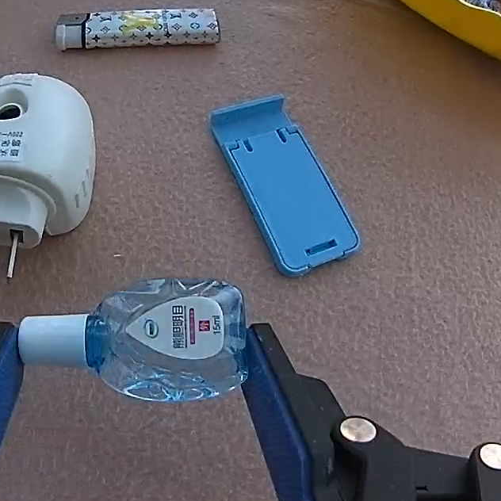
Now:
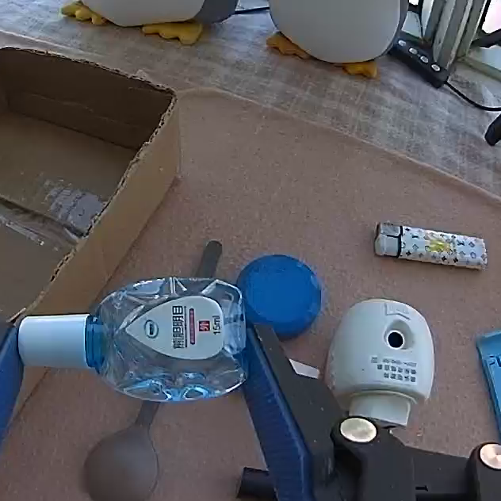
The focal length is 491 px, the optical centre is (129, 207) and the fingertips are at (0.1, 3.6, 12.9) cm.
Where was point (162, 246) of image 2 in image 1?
out of view
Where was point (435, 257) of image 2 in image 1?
[136, 36]
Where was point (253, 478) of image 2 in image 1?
out of view
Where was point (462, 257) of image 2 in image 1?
[178, 30]
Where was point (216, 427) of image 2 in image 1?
out of view
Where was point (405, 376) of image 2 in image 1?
[2, 150]
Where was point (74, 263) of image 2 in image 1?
out of view
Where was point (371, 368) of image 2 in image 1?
out of view
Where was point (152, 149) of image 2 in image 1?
out of view
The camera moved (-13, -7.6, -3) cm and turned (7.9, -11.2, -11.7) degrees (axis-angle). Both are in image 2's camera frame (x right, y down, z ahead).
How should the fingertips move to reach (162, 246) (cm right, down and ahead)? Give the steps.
In image 1: out of view, so can't triangulate
Estimated depth ≈ 30.0 cm
Right of the camera = (x - centre x) * depth / focal length = (162 - 129) * 30.0 / 491 = 2.0 cm
Down from the camera = (y - centre y) * depth / focal length = (246 - 207) * 30.0 / 491 = 2.4 cm
Offset = (right, down, depth) - fingertips = (2.0, 2.4, 30.0) - (0.1, 3.6, 12.9) = (1.9, -1.2, 17.1) cm
Is that point where the fingertips would close? no
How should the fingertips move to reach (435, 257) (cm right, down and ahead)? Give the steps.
In image 1: (136, 36)
Lens distortion: too large to triangulate
Estimated depth ≈ 26.5 cm
Right of the camera ≈ 19.3 cm
Down from the camera ≈ 3.2 cm
Offset = (right, down, depth) - fingertips = (19.3, 3.2, 26.5) - (0.1, 3.6, 12.9) = (19.2, -0.4, 13.6) cm
Is that point where the fingertips would close? no
